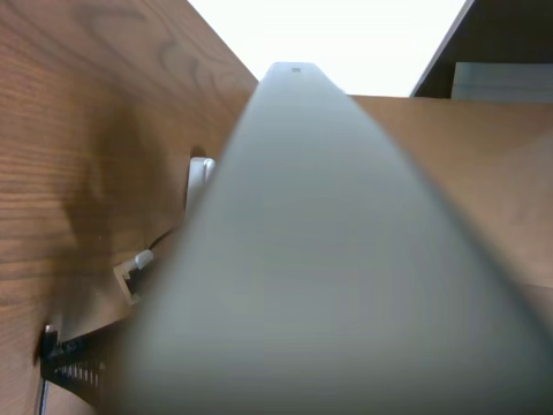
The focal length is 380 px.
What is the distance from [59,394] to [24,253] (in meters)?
0.152

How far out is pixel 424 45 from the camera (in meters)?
0.633

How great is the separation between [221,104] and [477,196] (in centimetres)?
60.9

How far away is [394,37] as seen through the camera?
0.607 metres

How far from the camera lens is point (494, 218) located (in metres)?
0.855

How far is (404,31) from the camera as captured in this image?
587mm

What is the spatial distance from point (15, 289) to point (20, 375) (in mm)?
76

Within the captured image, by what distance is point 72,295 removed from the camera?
0.350m

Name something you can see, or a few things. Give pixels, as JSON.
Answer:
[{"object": "phone", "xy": [356, 254]}]

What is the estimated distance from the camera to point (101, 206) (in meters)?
0.378

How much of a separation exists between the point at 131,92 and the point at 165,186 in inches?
5.41

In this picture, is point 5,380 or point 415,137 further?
point 415,137

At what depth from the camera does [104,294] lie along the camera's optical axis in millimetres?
398

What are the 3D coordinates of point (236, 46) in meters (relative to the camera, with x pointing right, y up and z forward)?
(-0.073, 0.295, 0.684)

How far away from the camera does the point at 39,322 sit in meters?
0.314

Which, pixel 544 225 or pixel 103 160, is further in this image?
pixel 544 225

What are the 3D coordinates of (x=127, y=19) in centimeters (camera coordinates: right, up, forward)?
(-15.4, 19.5, 38.1)

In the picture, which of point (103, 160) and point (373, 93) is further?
point (373, 93)
